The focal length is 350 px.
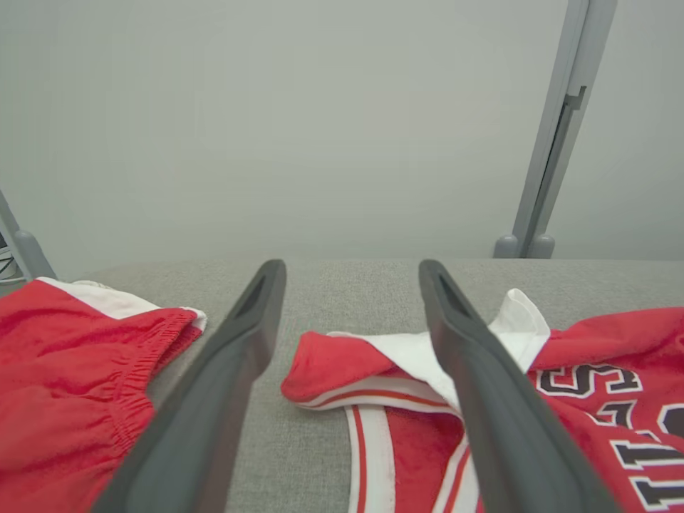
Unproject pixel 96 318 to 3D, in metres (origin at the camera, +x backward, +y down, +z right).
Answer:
(-0.279, 0.048, -0.191)

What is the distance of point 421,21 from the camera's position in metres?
0.47

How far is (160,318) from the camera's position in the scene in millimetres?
268

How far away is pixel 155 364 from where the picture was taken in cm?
22.4

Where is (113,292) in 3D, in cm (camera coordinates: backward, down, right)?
(-29.5, 3.0, -18.8)

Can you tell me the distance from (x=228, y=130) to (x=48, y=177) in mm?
363

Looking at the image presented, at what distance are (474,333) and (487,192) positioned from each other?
0.58 metres

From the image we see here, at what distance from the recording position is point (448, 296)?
0.09 meters

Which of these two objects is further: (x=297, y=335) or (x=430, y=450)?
(x=297, y=335)

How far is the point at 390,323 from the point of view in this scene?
0.902 ft

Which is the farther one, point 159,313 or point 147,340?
point 159,313

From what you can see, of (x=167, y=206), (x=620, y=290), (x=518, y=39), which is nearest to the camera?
(x=620, y=290)

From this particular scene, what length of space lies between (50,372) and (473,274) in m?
0.33

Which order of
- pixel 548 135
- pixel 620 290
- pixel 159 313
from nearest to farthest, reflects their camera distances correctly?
pixel 159 313 < pixel 620 290 < pixel 548 135

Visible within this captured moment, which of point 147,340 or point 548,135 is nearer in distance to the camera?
point 147,340

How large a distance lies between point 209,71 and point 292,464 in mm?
544

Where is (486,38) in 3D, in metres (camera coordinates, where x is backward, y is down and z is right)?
(-0.469, -0.310, 0.205)

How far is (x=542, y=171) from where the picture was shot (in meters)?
0.57

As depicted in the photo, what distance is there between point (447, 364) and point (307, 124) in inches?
21.12

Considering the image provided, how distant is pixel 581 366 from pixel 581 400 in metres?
0.02

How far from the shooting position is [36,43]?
20.35 inches

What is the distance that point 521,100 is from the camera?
50.8 centimetres

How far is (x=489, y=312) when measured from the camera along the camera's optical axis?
0.28m
